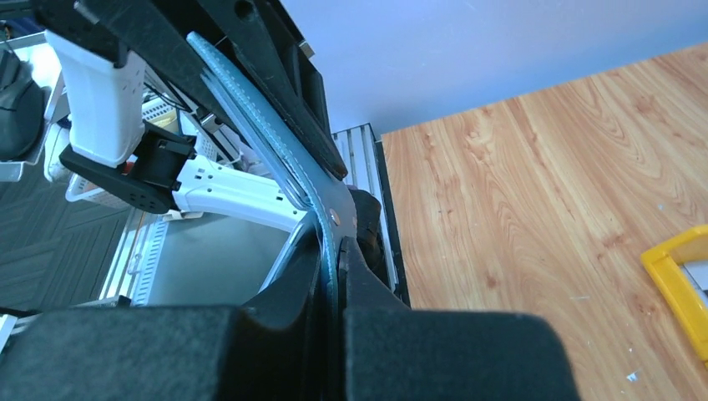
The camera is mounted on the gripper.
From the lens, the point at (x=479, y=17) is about 59.0 centimeters away.
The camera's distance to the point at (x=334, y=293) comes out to 10.0 centimeters.
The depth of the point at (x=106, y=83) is 29.5 centimeters.
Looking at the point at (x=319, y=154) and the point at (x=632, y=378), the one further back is the point at (x=632, y=378).
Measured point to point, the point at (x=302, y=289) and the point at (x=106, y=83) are 30.5 centimeters apart.
